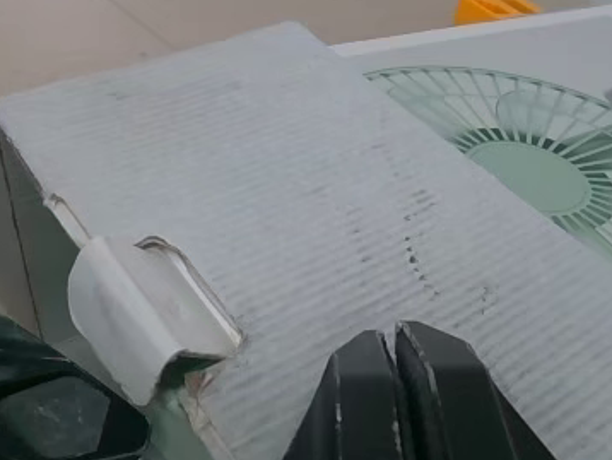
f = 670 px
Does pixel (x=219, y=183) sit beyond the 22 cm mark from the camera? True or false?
false
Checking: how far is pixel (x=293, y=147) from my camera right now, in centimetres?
roughly 14.6 cm
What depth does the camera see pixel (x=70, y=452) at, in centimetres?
roughly 10.5 cm
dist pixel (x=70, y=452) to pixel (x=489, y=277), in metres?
roughly 0.077 m
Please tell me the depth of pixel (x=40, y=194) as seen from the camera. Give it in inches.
roughly 5.1 in
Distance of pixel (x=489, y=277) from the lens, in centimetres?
roughly 12.0 cm
